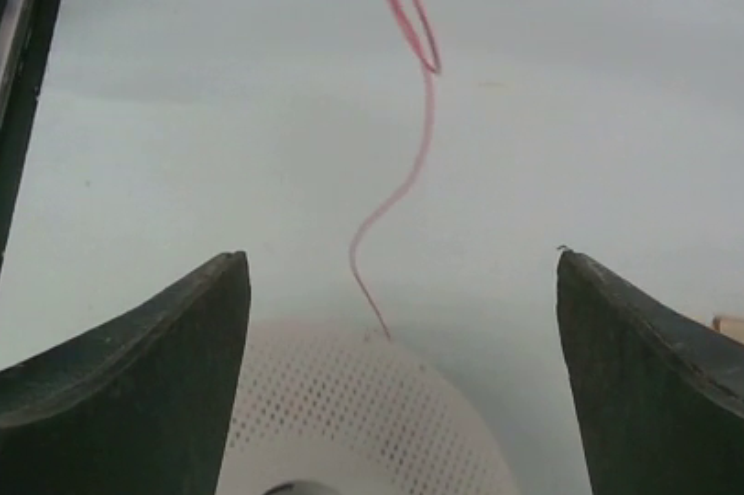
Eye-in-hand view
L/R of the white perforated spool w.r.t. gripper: left
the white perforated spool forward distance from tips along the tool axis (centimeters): 4.4
